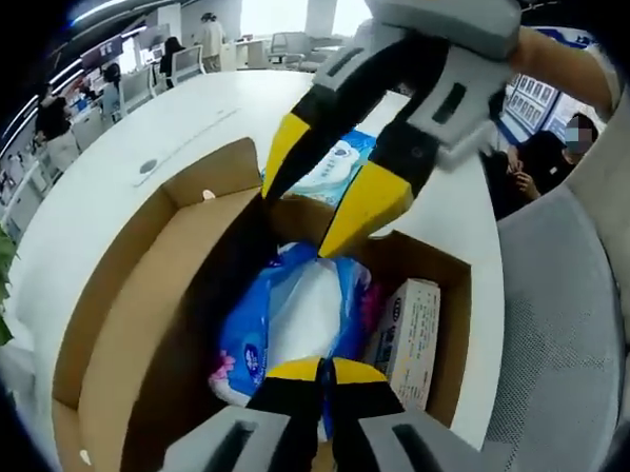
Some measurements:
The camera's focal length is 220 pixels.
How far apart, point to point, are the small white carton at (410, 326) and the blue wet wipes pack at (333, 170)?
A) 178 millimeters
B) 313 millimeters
A
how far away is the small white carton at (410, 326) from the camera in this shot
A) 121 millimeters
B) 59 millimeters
A
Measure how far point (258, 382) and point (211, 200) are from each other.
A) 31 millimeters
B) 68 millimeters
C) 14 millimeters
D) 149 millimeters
D
